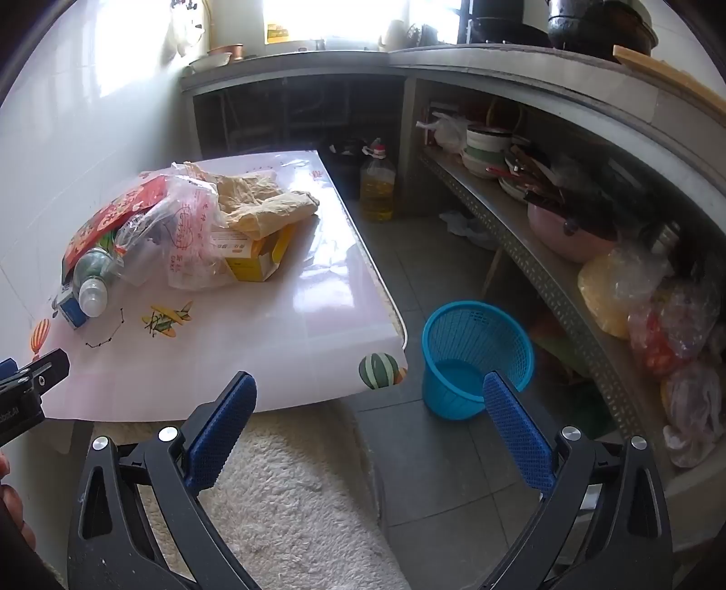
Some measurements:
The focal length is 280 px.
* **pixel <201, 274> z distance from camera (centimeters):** 23.7
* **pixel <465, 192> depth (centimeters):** 74.0
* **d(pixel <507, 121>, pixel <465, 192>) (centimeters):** 59.0
